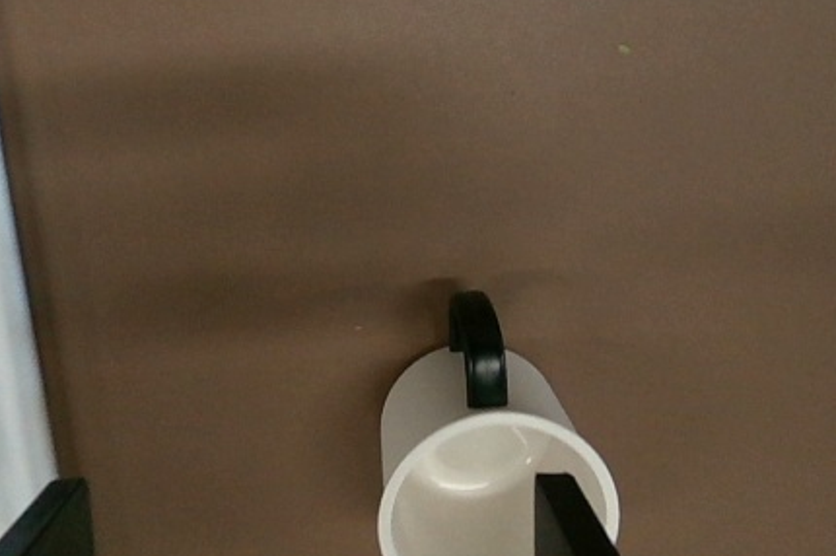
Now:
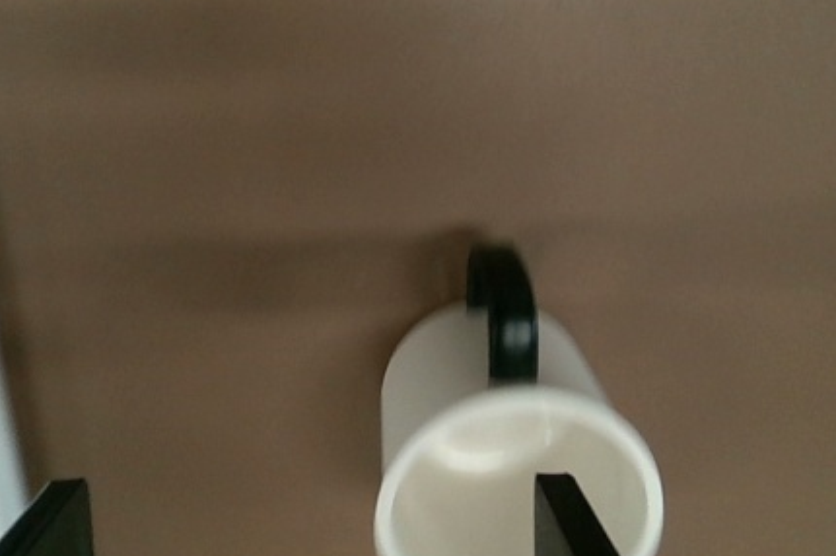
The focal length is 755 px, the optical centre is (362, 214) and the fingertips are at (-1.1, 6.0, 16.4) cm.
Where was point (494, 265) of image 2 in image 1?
[468, 304]
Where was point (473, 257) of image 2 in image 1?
[452, 301]
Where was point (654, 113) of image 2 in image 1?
[600, 176]
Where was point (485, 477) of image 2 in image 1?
[470, 490]
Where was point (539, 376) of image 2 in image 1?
[509, 401]
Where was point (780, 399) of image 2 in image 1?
[725, 420]
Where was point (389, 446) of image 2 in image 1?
[388, 467]
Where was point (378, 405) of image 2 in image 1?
[378, 437]
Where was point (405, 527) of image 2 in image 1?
[403, 536]
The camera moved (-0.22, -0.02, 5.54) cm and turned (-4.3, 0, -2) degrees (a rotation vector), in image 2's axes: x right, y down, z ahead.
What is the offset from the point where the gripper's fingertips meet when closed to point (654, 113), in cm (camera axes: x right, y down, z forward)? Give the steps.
In image 1: (600, 176)
Lens distortion: small
Corrected for the turn = (600, 176) rotated by (4.3, 0, 2) degrees = (604, 127)
Shift in x = 604 - 654 = -50 px
Pixels from centre = 604 - 362 = 242 px
Depth = (focal length * move right - pixels from centre * move ahead) / shift = (755 * (-0.22) - 242 * 5.54) / (-50) = (-166.1 - 1340.68) / (-50) = -1506.78 / (-50) = 30.1 cm
Right of the camera = (x - centre x) * depth / focal length = (654 - 362) * 30.1 / 755 = 11.6 cm
Down from the camera = (y - centre y) * depth / focal length = (113 - 214) * 30.1 / 755 = -4.0 cm
From the fingertips = (right, down, depth) - fingertips = (11.6, -4.0, 30.1) - (-1.1, 6.0, 16.4) = (12.7, -10.0, 13.7) cm
Is that point where the fingertips would close? no
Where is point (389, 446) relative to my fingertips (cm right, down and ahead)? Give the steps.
In image 1: (388, 467)
Lens distortion: small
Corrected for the turn = (388, 467) rotated by (4.3, 0, 2) degrees = (380, 406)
Shift in y = 406 - 446 = -40 px
Pixels from centre = 406 - 214 = 192 px
Depth = (focal length * move down - pixels from centre * move ahead) / shift = (755 * (-0.02) - 192 * 5.54) / (-40) = (-15.1 - 1063.68) / (-40) = -1078.78 / (-40) = 27.0 cm
Right of the camera = (x - centre x) * depth / focal length = (389 - 362) * 27.0 / 755 = 1.0 cm
Down from the camera = (y - centre y) * depth / focal length = (446 - 214) * 27.0 / 755 = 8.3 cm
From the fingertips = (right, down, depth) - fingertips = (1.0, 8.3, 27.0) - (-1.1, 6.0, 16.4) = (2.1, 2.3, 10.6) cm
Is that point where the fingertips would close? no
